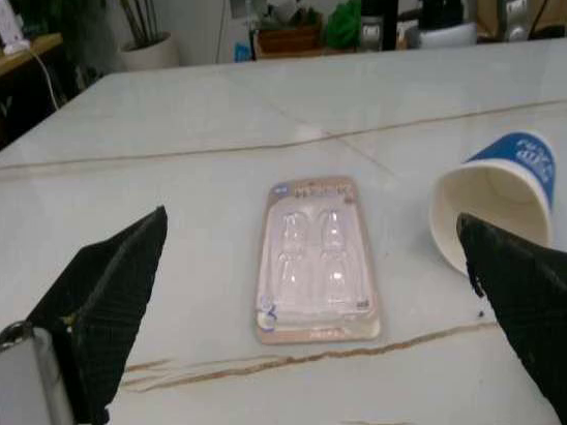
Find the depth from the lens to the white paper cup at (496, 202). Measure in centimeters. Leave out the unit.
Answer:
27.9
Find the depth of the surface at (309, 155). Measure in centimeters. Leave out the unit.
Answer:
47.3
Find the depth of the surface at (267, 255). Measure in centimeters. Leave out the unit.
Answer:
34.3
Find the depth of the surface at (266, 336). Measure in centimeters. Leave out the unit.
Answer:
28.8
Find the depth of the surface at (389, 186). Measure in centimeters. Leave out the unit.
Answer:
40.2
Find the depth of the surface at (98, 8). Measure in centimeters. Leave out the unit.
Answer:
261.9
